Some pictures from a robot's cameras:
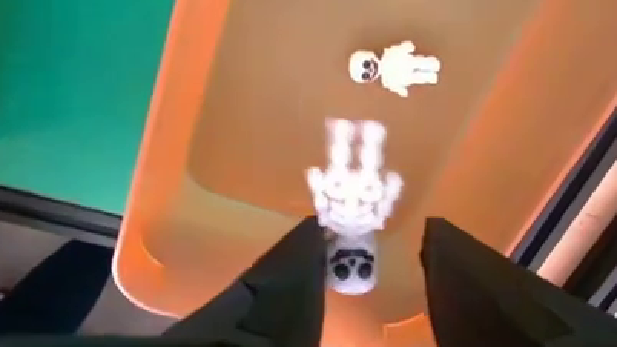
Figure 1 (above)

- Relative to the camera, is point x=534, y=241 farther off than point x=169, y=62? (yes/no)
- yes
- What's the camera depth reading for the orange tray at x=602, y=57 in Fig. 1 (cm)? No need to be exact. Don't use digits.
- fifteen centimetres
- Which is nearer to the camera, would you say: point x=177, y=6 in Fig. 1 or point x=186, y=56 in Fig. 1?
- point x=177, y=6 in Fig. 1
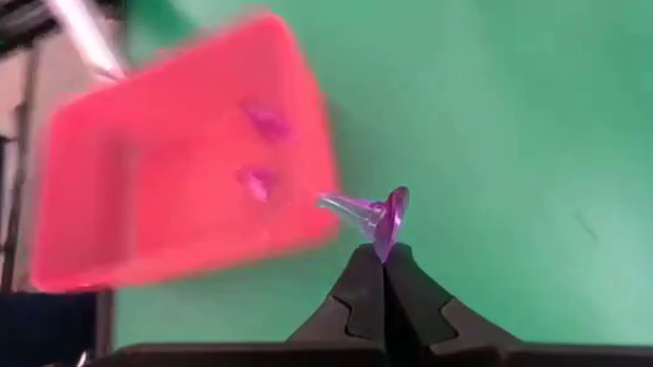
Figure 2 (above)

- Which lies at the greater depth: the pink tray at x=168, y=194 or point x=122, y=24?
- point x=122, y=24
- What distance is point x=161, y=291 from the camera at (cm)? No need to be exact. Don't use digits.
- twenty-seven centimetres
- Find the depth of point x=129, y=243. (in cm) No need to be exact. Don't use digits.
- twenty-nine centimetres
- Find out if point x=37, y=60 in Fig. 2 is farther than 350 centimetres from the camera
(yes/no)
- no
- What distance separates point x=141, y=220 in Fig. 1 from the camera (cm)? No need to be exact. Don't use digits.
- eighteen centimetres
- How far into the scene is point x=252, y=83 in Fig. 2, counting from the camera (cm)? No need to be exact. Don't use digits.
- twenty-seven centimetres
